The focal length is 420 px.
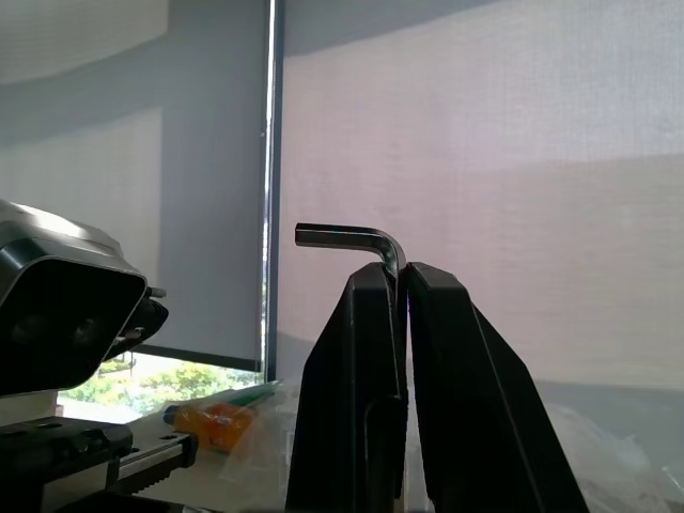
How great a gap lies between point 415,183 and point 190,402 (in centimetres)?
52.2

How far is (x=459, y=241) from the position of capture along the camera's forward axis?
2.262 ft

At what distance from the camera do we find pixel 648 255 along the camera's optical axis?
0.562 metres

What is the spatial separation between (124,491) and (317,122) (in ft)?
2.473

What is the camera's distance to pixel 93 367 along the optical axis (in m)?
0.124

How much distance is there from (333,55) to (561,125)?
0.430m

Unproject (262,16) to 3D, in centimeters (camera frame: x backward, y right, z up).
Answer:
(-84.7, -15.5, 48.9)

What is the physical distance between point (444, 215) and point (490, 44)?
281 mm

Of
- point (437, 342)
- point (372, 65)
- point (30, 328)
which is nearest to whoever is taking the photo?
point (437, 342)

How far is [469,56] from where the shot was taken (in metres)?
0.681

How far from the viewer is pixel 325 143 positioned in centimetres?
80.6

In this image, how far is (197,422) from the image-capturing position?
2.005ft

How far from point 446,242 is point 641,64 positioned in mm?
360

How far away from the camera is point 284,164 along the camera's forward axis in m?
0.843

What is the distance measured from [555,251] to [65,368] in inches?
25.24

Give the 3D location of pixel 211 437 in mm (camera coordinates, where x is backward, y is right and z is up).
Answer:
(-591, -180, -257)

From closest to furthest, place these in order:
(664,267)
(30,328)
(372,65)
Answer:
1. (30,328)
2. (664,267)
3. (372,65)

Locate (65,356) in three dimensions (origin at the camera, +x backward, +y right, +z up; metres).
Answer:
(-0.118, -0.078, -0.029)

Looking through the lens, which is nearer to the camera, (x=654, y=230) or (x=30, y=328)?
(x=30, y=328)

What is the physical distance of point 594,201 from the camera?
23.37 inches

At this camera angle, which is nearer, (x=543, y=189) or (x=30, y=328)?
(x=30, y=328)

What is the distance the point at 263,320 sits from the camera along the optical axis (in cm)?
85.7

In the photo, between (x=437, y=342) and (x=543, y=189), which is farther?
(x=543, y=189)
